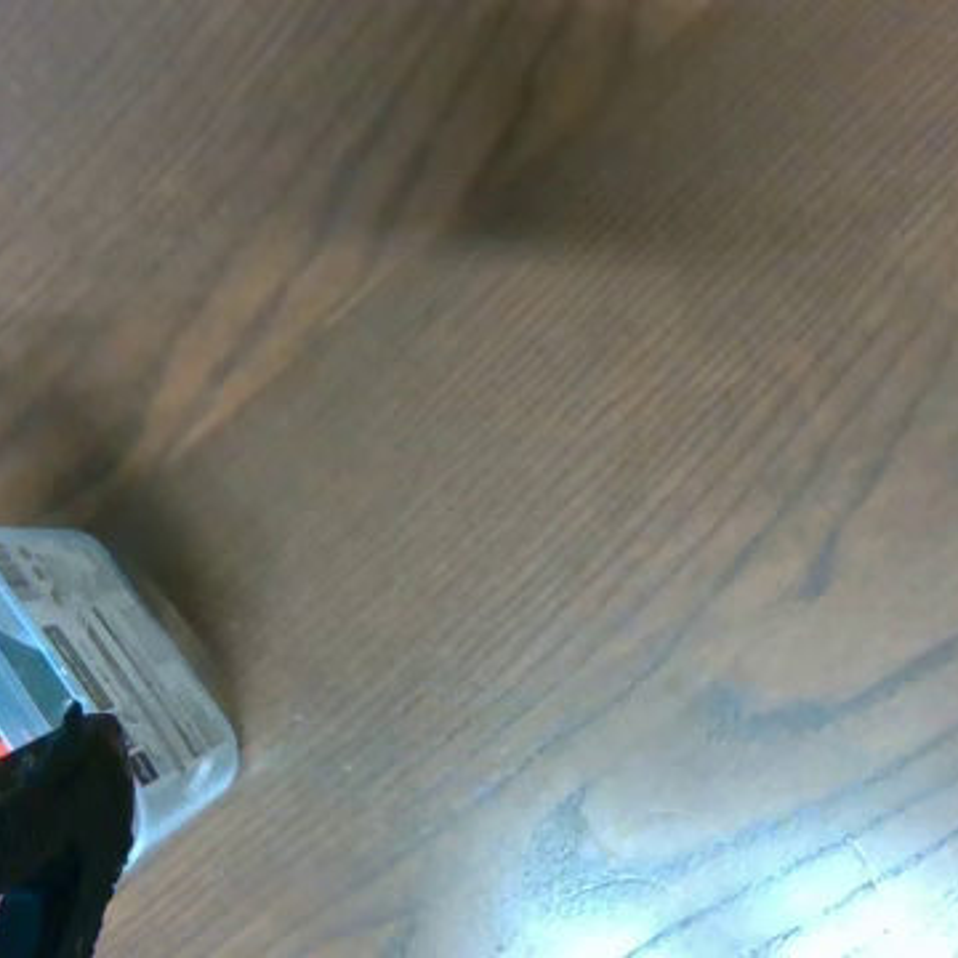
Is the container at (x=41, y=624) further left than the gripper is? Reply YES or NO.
YES
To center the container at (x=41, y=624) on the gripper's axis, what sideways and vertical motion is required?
147 mm left / 69 mm down
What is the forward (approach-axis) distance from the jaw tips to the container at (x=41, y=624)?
Approximately 131 mm
